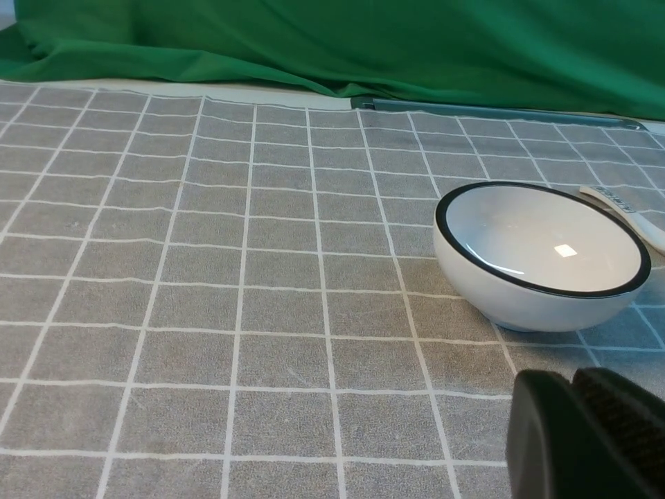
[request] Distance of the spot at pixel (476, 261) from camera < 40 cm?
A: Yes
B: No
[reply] A
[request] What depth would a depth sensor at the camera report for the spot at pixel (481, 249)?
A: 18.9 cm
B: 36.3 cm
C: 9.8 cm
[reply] B
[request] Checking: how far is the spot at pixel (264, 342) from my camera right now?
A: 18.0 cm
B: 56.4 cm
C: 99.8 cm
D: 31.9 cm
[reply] D
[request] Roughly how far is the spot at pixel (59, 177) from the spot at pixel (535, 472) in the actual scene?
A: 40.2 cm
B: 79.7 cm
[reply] A
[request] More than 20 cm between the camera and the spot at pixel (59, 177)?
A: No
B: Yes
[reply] B
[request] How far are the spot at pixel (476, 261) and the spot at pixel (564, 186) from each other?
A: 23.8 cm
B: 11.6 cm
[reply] A
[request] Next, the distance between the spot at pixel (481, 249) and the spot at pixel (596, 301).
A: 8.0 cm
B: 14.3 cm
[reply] A
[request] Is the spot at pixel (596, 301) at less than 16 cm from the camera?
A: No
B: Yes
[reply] A
